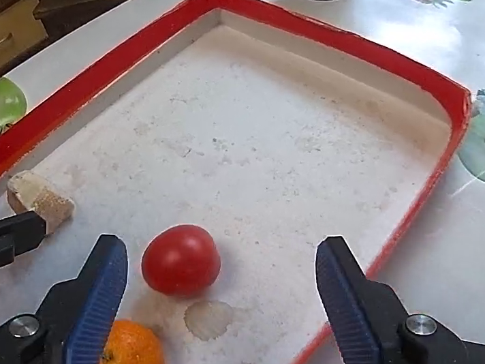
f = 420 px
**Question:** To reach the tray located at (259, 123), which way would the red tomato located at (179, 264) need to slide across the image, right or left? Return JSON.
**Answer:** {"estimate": "right"}

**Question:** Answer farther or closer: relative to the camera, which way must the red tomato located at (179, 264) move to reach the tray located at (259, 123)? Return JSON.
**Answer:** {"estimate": "farther"}

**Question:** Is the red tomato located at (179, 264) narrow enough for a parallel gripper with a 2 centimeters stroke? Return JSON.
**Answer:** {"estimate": false}

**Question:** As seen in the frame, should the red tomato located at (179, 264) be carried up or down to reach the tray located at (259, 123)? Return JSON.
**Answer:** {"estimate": "up"}

